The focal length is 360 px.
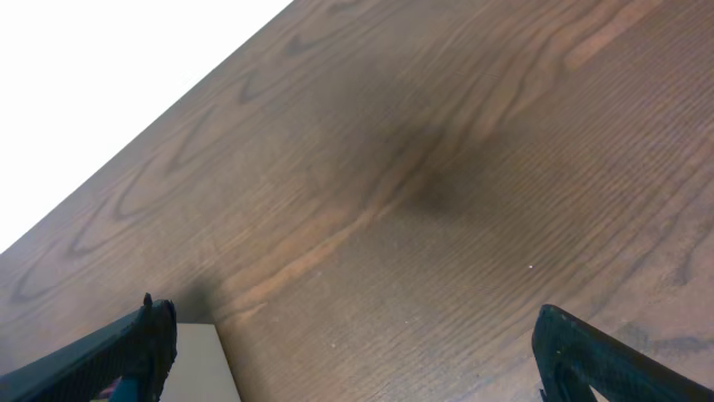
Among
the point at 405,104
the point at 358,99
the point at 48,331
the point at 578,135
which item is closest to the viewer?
the point at 578,135

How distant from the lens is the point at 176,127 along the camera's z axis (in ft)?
1.675

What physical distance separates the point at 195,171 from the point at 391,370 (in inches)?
13.34

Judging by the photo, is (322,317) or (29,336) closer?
(322,317)

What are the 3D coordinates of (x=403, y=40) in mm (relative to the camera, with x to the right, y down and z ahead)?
(57, -181, 413)

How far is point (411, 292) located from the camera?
31.5 centimetres

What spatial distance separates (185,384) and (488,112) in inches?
14.15

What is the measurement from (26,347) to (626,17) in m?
0.785

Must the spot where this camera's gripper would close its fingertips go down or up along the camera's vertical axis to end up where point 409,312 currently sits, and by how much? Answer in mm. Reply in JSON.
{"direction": "down", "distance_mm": 62}

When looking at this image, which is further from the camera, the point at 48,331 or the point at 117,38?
the point at 48,331

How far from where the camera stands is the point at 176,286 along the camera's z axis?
0.415 m

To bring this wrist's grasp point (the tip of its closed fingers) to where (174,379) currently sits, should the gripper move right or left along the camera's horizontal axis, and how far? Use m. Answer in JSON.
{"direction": "left", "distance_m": 0.144}

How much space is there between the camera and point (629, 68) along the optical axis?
31.0cm

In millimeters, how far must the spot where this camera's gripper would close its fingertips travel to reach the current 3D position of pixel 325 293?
257

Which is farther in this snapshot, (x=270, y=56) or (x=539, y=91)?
(x=270, y=56)

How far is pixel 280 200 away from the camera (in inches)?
15.79

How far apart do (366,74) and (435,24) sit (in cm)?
9.4

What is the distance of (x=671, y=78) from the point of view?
0.969ft

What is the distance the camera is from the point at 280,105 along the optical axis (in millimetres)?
450

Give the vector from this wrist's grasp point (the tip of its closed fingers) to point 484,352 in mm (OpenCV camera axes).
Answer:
(102, 84, 184)

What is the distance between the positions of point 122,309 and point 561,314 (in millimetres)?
493

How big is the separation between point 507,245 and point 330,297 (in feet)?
0.537

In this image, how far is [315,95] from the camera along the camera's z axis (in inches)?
17.10

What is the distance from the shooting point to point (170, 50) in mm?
472

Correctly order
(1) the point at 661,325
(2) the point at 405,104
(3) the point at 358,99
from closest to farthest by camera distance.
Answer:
(1) the point at 661,325, (2) the point at 405,104, (3) the point at 358,99

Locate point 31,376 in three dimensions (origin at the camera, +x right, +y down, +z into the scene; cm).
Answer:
(-5.5, 3.0, 6.2)

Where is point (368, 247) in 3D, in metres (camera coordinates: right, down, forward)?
(0.014, 0.045, 0.344)
